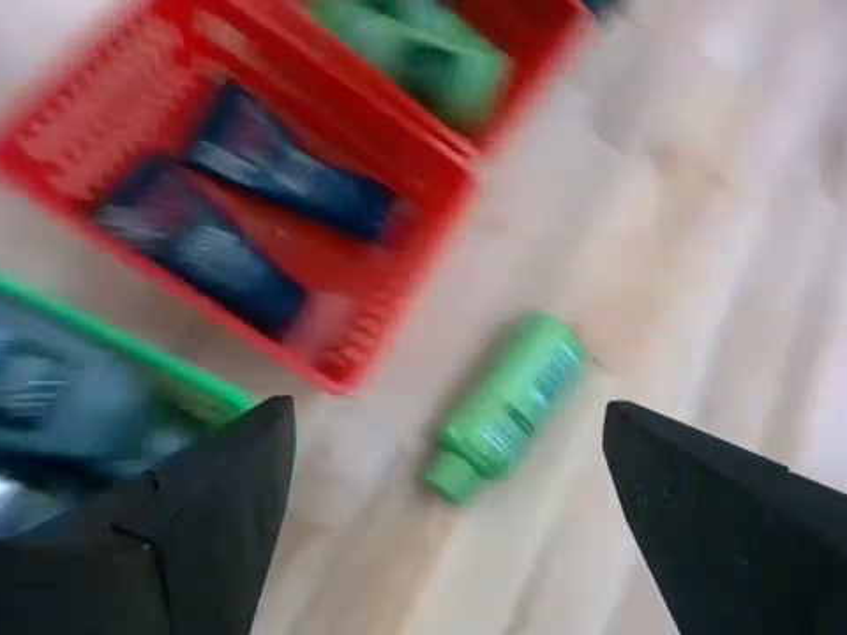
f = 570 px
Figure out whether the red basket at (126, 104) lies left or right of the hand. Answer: left
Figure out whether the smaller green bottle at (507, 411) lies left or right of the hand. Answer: right
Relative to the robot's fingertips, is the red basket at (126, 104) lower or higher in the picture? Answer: higher
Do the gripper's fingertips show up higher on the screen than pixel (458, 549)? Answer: yes
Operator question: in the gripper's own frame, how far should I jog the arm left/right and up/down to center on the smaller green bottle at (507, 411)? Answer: 3.7 cm right, then 6.9 cm down
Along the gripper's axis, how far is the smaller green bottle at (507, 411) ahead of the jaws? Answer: 12.9 cm
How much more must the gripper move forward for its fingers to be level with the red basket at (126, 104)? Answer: 15.1 cm
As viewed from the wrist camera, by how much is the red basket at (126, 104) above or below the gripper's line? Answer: 6.0 cm up
